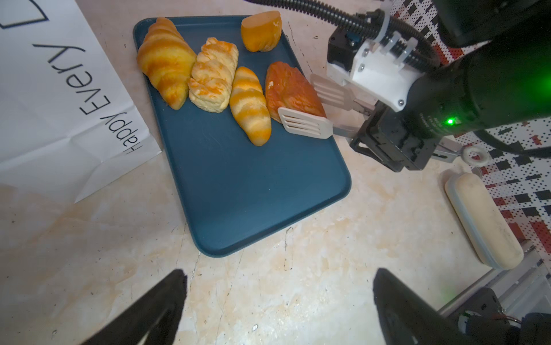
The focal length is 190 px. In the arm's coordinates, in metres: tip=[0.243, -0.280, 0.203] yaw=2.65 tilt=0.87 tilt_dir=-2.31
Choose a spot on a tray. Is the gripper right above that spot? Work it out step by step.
Tray: pixel (249, 189)
Going straight down, the gripper lands at: (238, 263)
Offset right in the picture ≈ 0.009 m
Offset up in the picture ≈ 0.096 m
Picture right, in the arm's axes = (cos(yaw), sin(yaw)) = (cos(2.65), sin(2.65)) = (-0.882, 0.472)
Picture up, in the arm's axes = (-sin(yaw), cos(yaw)) = (-0.472, -0.882)
Move = offset right × picture right + offset up × picture up = 0.009 × (-0.882, 0.472) + 0.096 × (-0.472, -0.882) = (-0.053, -0.080) m
Goal = tip + move = (0.243, -0.280) + (-0.053, -0.080) = (0.190, -0.360) m
Distance to move = √((-0.053)² + (-0.080)²) = 0.096 m
Lined up (within 0.02 m)? 0.096 ≥ 0.02, so no
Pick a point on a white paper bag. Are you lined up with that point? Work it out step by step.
White paper bag: pixel (75, 137)
Going straight down, the gripper lands at: (238, 263)
Offset right in the picture ≈ -0.157 m
Offset up in the picture ≈ 0.101 m
Picture right, in the arm's axes = (cos(yaw), sin(yaw)) = (cos(2.65), sin(2.65)) = (-0.882, 0.472)
Picture up, in the arm's axes = (-sin(yaw), cos(yaw)) = (-0.472, -0.882)
Move = offset right × picture right + offset up × picture up = -0.157 × (-0.882, 0.472) + 0.101 × (-0.472, -0.882) = (0.091, -0.163) m
Goal = tip + move = (0.243, -0.280) + (0.091, -0.163) = (0.334, -0.443) m
Distance to move = √(0.091² + (-0.163)²) = 0.187 m
Lined up (within 0.02 m)? 0.187 ≥ 0.02, so no
